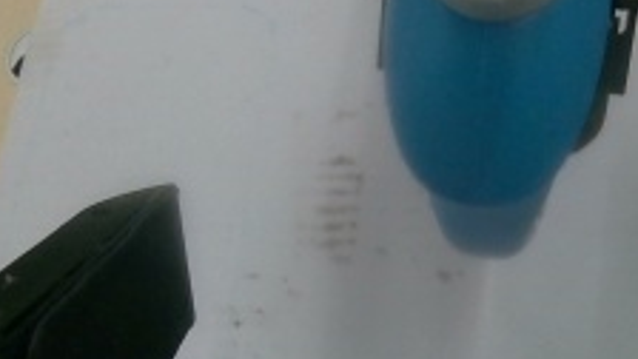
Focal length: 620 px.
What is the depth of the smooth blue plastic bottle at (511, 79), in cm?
14.9
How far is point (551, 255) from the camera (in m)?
0.377
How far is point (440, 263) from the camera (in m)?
0.386
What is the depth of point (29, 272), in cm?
6.8
